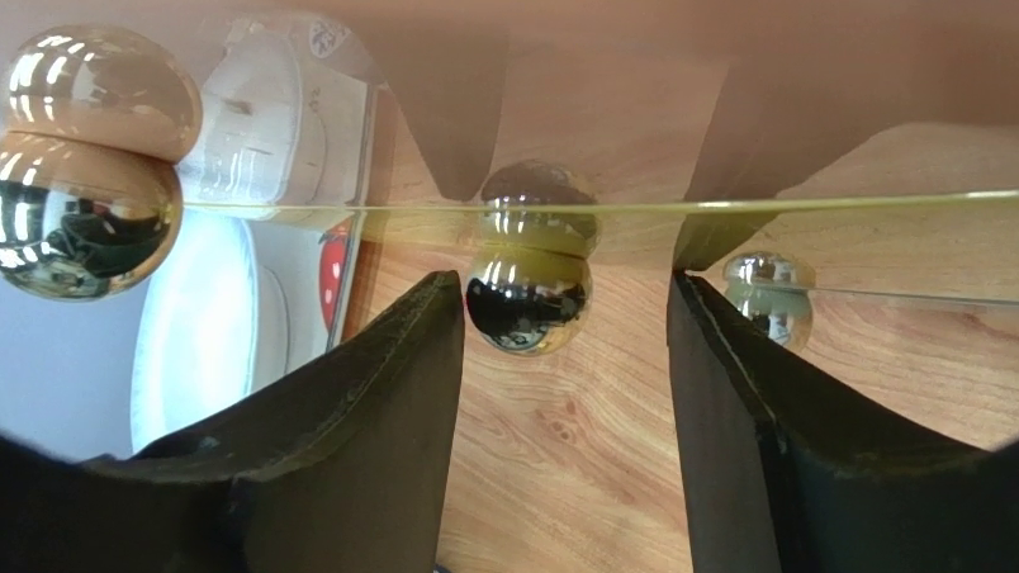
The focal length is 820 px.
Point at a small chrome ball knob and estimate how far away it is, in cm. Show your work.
Position in the image: (76, 200)
Endpoints: (57, 298), (91, 144)
Apparent size = √((91 − 57)² + (298 − 144)²) = 158 px
Physical size ≈ 1.9 cm
Distance = focal length × physical size / apparent size = 820 × 1.9 / 158 = 9.9 cm
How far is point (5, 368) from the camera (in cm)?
60.8
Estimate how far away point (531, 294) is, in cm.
13.6
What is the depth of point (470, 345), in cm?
37.9
